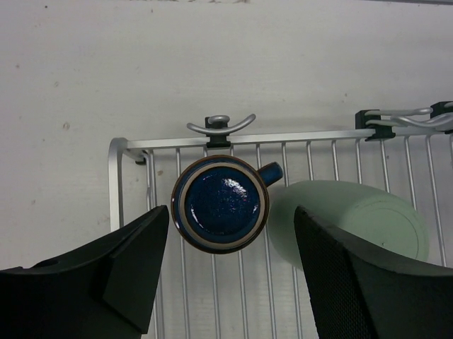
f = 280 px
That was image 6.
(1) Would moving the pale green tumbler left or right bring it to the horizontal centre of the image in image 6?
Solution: left
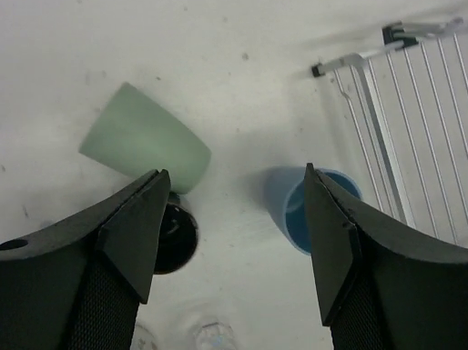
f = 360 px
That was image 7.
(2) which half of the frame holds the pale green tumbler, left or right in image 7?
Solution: left
